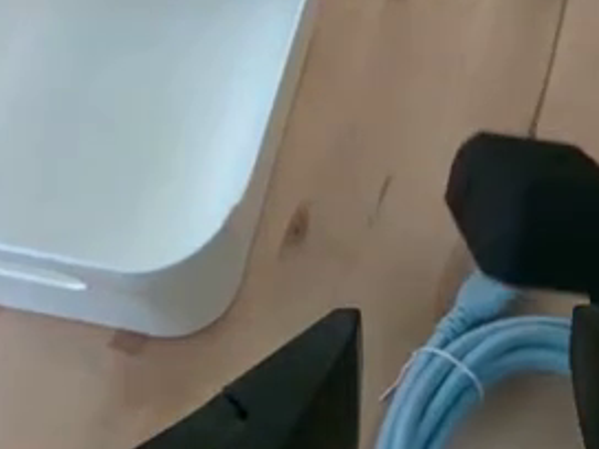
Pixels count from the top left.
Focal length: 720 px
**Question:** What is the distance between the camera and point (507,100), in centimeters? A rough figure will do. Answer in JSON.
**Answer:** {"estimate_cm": 32}

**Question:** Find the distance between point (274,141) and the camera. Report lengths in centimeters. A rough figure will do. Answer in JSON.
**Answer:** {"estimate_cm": 28}

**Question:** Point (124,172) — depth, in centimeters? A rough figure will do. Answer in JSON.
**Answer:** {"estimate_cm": 30}

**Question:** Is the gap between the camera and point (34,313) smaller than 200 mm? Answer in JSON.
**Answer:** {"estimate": false}

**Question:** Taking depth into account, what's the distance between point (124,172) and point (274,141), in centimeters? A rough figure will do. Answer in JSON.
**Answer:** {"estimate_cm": 7}

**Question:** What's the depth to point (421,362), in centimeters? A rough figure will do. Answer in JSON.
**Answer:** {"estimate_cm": 25}

